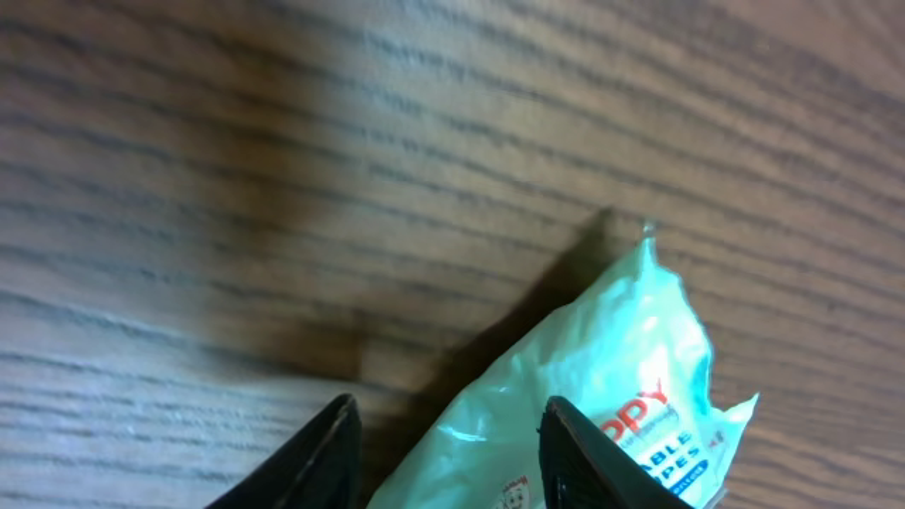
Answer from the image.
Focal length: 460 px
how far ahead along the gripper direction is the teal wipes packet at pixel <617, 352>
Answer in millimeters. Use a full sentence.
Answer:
The forward distance from the fingertips along the tool axis to the teal wipes packet at pixel <617, 352> is 16 mm.
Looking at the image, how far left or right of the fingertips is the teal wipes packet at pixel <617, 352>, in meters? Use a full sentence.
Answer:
To line the gripper up with the teal wipes packet at pixel <617, 352>, it needs to move 0.039 m right.
